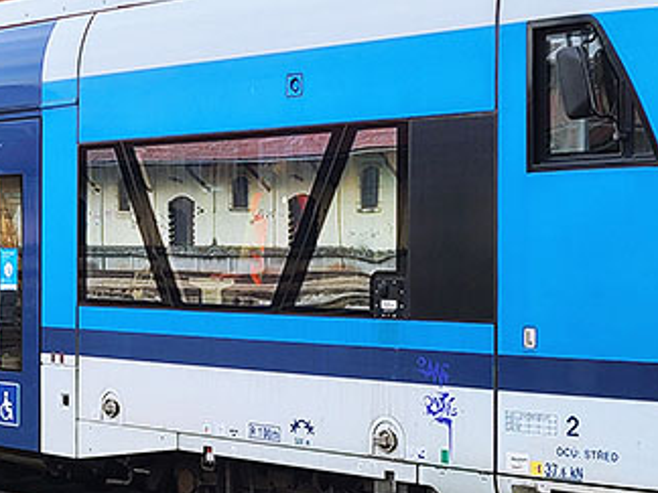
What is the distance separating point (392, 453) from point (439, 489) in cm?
31

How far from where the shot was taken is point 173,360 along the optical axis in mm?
8491

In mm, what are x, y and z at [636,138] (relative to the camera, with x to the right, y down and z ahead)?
(1331, -460, 6621)

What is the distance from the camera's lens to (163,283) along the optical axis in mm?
8592

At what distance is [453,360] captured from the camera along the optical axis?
721 cm

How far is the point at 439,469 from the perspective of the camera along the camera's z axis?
7.26m

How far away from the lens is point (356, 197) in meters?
7.66

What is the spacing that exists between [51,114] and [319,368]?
2.72m

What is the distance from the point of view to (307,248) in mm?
7870

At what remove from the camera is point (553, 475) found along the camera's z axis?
22.4 feet

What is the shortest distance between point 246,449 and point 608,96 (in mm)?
2826

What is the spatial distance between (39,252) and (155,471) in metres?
1.57

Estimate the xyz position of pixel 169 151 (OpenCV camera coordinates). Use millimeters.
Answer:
(-920, -545, 8583)

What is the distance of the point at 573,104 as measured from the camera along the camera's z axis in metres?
6.72

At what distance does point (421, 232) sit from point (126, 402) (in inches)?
94.4

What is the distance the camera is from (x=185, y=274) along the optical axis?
8479 millimetres

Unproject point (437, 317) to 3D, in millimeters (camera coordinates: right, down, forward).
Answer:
(524, 349, 7266)

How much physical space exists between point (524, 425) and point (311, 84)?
7.10 feet
